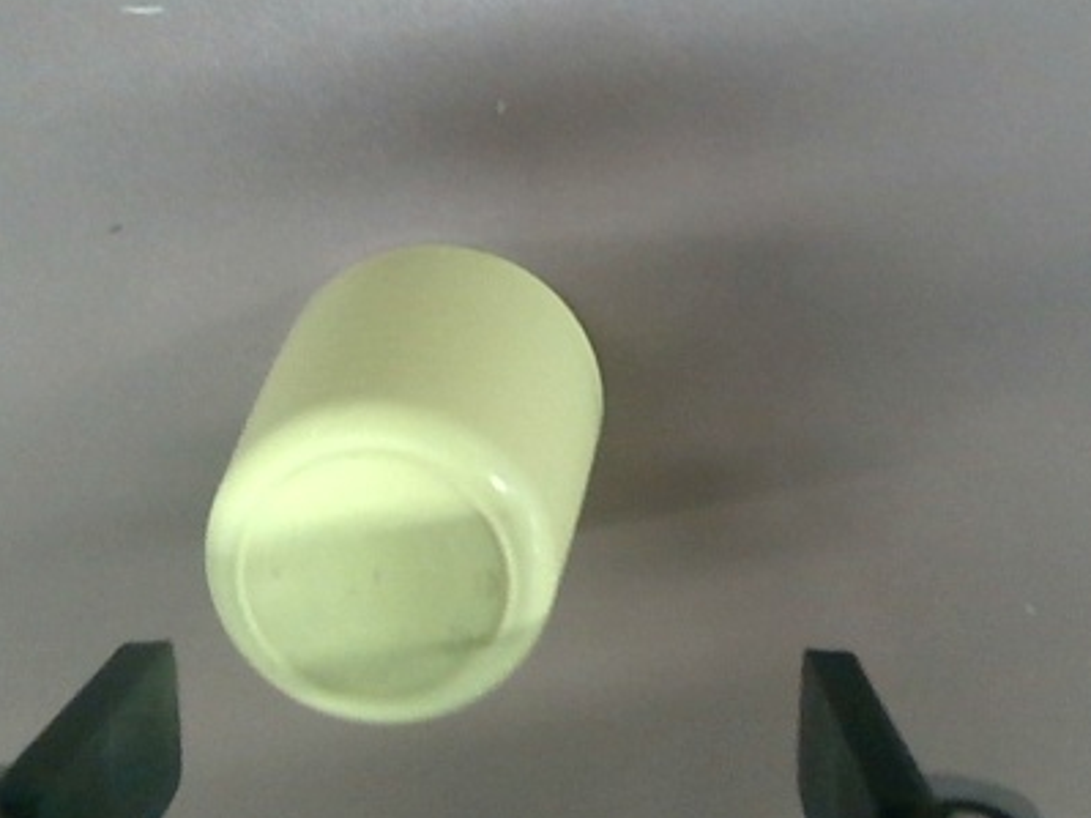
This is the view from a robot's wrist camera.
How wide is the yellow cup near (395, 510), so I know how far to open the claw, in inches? It's about 2.2in across.
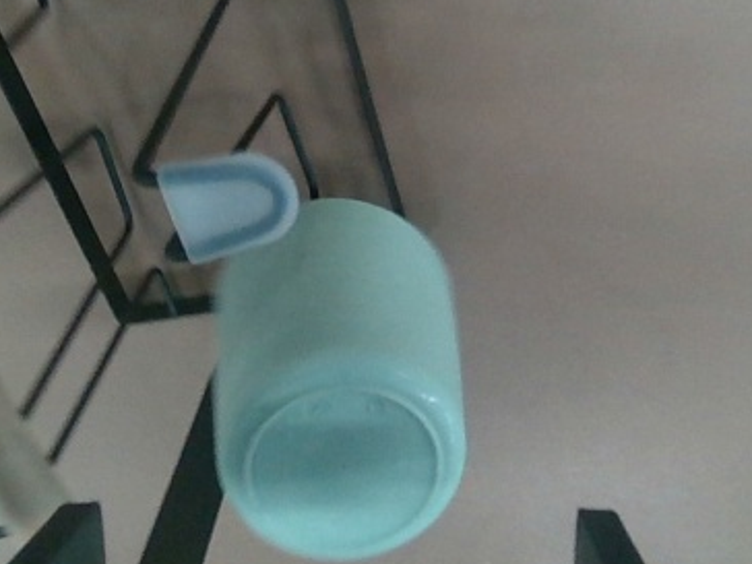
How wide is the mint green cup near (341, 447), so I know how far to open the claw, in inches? It's about 2.8in across.
